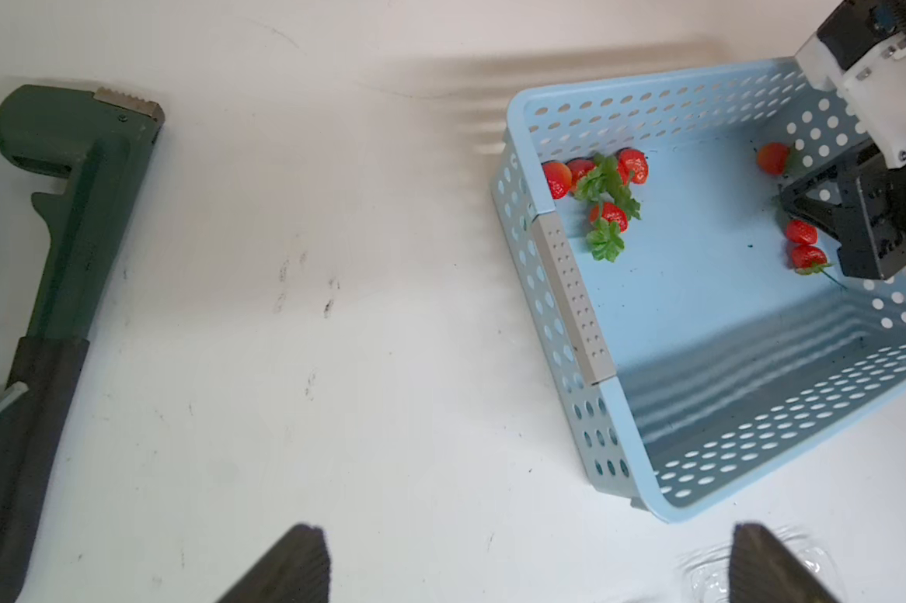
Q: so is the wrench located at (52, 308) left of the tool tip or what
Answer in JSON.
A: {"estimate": true}
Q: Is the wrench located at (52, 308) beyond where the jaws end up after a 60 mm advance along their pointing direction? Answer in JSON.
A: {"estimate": true}
